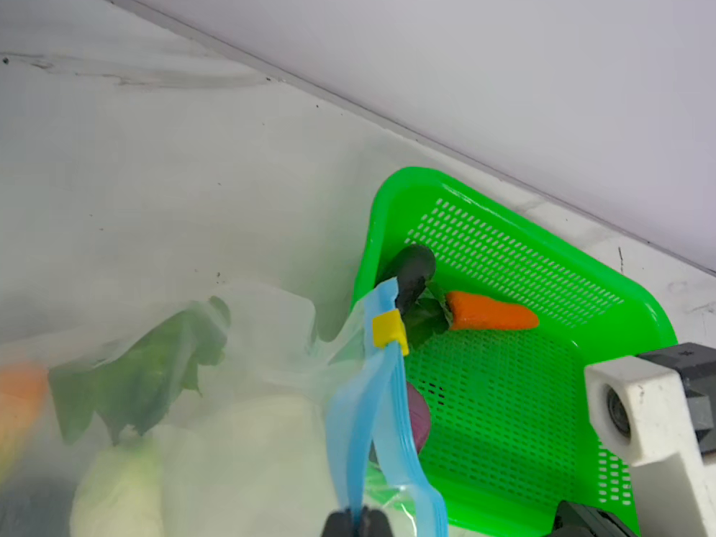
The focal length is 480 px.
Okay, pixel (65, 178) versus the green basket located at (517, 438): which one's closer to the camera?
I'd say pixel (65, 178).

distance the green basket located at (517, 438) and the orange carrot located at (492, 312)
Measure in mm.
Roughly 126 millimeters in a straight line.

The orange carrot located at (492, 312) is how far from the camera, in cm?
About 50.7 centimeters.

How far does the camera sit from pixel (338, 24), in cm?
Looks like 49.0 centimeters.

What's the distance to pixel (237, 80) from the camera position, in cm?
Close to 49.4 centimeters.

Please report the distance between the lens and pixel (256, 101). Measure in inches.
Close to 19.6 inches.

